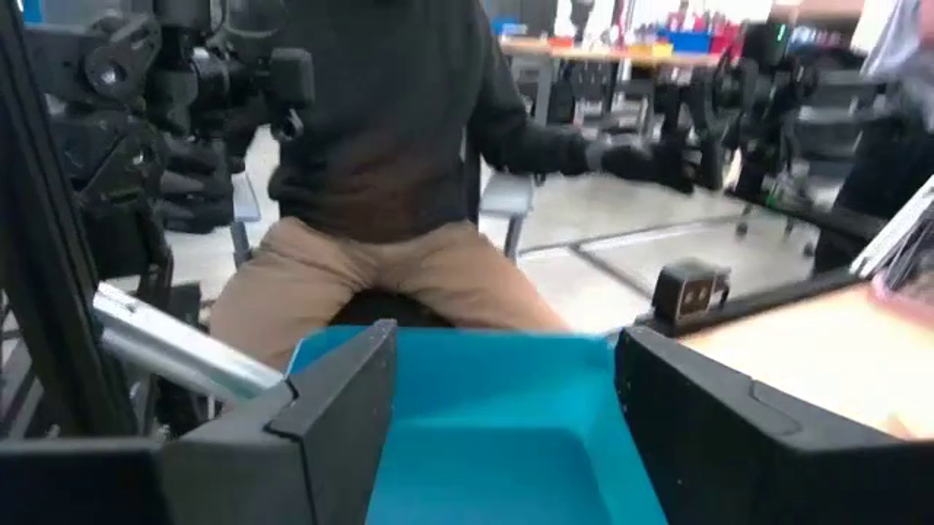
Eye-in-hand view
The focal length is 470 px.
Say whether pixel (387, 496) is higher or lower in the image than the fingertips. lower
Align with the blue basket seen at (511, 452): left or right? right
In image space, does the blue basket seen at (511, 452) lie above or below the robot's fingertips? below
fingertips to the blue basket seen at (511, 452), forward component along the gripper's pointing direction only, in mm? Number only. 135
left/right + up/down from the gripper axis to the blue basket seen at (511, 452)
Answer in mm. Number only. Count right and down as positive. (18, 158)
